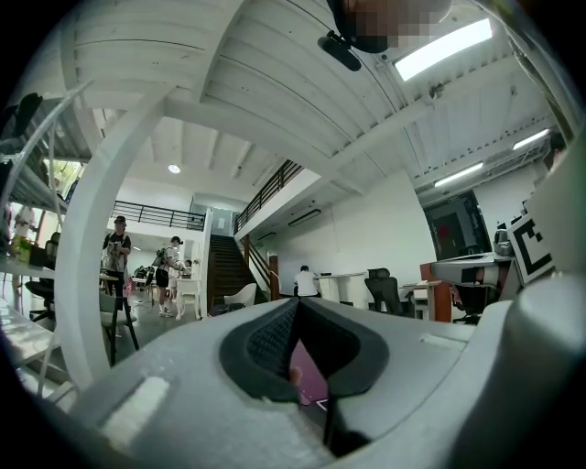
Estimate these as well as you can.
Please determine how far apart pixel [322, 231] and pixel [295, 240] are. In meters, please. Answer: 1.11 m
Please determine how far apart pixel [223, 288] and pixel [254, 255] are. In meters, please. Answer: 1.33 m
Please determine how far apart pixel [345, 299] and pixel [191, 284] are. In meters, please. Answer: 3.26 m
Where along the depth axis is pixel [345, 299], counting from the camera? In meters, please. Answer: 2.78 m
